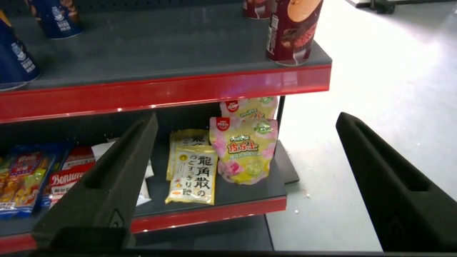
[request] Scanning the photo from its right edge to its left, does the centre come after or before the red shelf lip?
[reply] before
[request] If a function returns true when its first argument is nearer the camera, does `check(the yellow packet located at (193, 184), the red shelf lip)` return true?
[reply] no
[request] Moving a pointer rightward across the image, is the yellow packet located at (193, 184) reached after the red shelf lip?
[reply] yes
